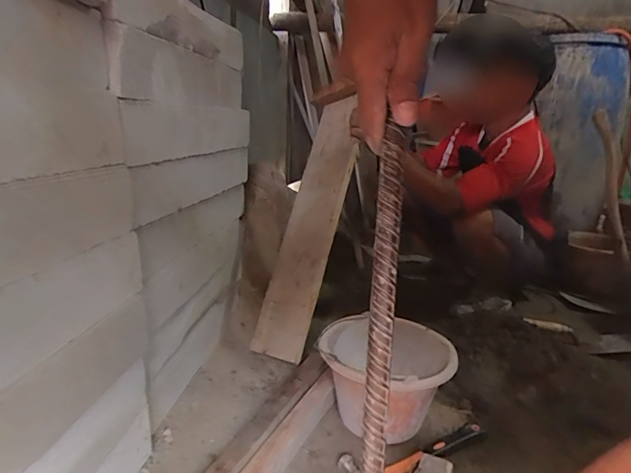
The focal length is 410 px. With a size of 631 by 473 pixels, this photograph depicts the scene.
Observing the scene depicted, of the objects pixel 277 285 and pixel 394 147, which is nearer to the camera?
pixel 394 147

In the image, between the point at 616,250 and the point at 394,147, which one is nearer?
the point at 394,147

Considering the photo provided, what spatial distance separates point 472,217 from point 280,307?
0.58 metres

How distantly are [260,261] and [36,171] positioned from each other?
35.04 inches

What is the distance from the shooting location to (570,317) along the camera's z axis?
4.487 ft

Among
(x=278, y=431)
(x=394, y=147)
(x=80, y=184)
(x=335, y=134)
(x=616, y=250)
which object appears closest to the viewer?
(x=394, y=147)

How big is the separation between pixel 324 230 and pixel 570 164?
1185 millimetres

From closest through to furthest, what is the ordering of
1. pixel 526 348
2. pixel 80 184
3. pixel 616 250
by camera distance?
pixel 80 184 → pixel 526 348 → pixel 616 250

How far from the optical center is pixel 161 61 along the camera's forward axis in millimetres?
668

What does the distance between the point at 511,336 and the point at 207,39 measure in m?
0.95

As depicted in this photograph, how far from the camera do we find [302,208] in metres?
1.12

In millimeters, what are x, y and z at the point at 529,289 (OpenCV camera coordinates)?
(742, 183, 1438)

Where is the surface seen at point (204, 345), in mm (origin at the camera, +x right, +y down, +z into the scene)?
(-264, 258, 969)

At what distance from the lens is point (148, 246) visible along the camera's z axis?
0.68 metres

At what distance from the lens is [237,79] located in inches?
41.32

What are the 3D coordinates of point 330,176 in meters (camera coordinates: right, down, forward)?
(0.040, -0.160, 1.092)

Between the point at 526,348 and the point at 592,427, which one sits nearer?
the point at 592,427

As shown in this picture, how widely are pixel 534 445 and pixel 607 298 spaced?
0.82 m

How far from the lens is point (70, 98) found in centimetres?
46.7

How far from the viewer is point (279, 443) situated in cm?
68.8

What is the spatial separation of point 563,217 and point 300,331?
4.290ft

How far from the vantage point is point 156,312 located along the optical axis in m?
0.72

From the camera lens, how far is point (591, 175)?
163.7cm
